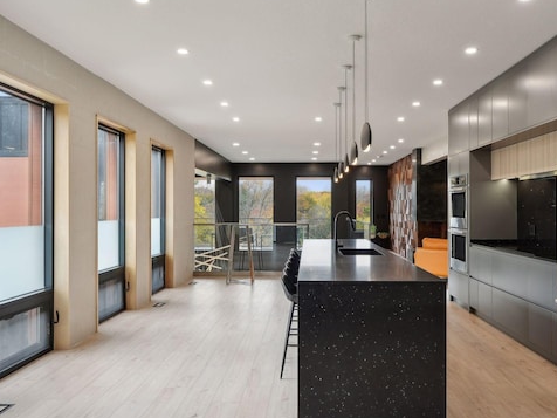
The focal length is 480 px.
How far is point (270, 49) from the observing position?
13.5 feet

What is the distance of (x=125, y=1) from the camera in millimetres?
3212

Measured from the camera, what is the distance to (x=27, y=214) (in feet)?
13.9

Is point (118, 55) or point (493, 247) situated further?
point (493, 247)

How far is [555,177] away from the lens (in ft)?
15.0

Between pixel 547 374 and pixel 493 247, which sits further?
pixel 493 247

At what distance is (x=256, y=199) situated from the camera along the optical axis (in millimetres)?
14354

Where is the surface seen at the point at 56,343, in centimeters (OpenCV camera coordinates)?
(-206, 126, 455)

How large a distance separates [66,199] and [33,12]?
5.63ft

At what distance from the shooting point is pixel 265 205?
1432 centimetres

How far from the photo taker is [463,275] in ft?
19.9

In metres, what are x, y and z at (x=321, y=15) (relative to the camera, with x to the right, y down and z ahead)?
(0.31, -1.38, 3.38)

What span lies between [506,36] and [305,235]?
6.24 m

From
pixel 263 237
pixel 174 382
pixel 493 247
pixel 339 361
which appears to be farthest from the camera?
pixel 263 237

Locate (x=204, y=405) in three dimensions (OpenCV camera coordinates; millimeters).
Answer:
(-492, 1310, 3206)

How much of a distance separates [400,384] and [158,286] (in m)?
5.67

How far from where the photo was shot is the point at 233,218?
46.4 ft

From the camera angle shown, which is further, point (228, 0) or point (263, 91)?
point (263, 91)

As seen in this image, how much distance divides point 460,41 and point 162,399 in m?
3.58

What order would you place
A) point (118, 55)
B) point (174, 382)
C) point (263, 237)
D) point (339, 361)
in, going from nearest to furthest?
point (339, 361)
point (174, 382)
point (118, 55)
point (263, 237)

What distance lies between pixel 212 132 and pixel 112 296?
373cm

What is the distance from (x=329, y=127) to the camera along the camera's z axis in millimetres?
7908

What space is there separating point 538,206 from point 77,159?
477 cm
